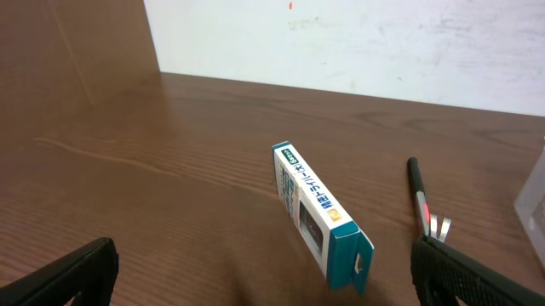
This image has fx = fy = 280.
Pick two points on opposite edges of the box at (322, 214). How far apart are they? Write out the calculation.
Actual span ~ 15.7 cm
Edges: (281, 143), (364, 288)
Apparent span = sqrt((364 - 281)**2 + (288 - 143)**2) = 167 px
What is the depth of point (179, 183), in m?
0.369
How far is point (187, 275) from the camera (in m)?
0.262
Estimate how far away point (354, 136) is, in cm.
46.1
